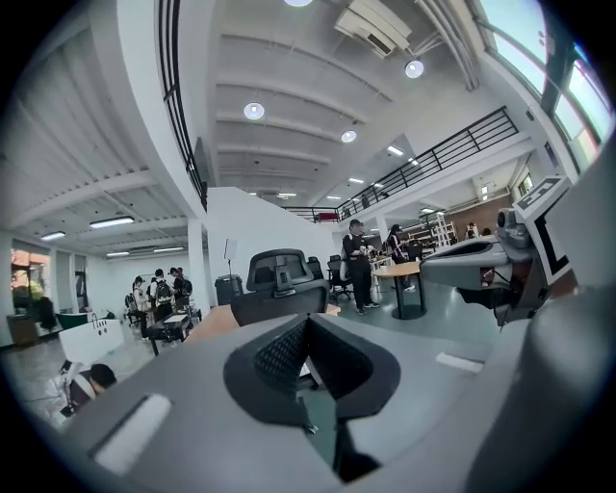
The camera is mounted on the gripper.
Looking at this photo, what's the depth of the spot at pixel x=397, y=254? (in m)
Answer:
The spot at pixel x=397, y=254 sits about 3.262 m away.
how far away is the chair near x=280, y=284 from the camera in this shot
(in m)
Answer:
Estimated at 0.641 m.
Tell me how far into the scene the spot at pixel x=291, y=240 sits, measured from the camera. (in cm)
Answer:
Approximately 431.3 cm.
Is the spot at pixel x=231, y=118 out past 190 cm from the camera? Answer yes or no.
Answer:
yes
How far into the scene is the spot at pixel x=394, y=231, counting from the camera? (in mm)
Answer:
3316 mm or so.
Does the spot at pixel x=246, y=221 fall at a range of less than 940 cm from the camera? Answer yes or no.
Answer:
yes
